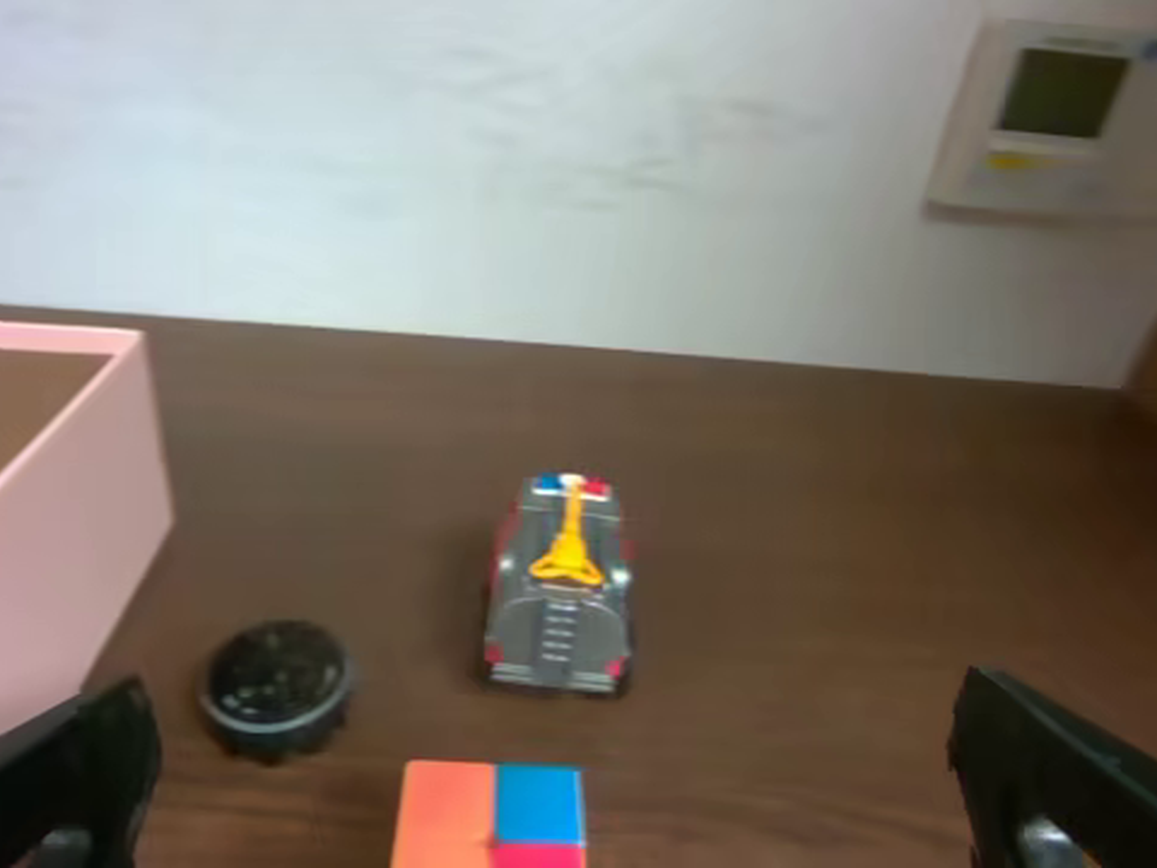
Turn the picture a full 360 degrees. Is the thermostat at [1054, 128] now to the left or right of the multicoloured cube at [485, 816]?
right

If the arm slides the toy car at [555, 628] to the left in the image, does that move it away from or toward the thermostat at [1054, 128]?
away from

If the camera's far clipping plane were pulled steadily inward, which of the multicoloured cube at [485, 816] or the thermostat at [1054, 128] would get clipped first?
the thermostat

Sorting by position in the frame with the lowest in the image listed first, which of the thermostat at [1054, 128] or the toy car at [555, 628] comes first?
the toy car

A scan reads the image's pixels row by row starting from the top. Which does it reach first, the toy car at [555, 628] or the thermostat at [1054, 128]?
the thermostat

